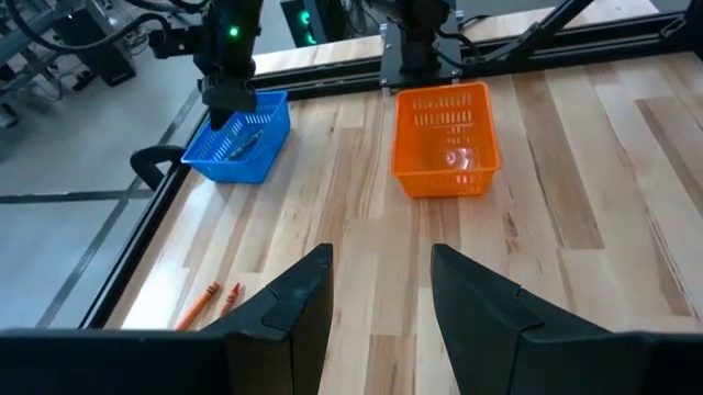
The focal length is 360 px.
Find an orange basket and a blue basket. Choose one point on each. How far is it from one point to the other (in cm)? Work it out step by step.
Orange basket: pixel (459, 124), depth ≈ 48.4 cm
Blue basket: pixel (240, 140), depth ≈ 58.4 cm
Gap in the image plane ≈ 33.1 cm
Depth gap = 58.4 − 48.4 = 10.0 cm
Distance = √(gap in the image plane² + depth gap²) = √(33.1² + 10.0²) = 34.6 cm
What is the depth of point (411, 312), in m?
0.342
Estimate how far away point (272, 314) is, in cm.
6.3
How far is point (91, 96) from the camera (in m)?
3.006
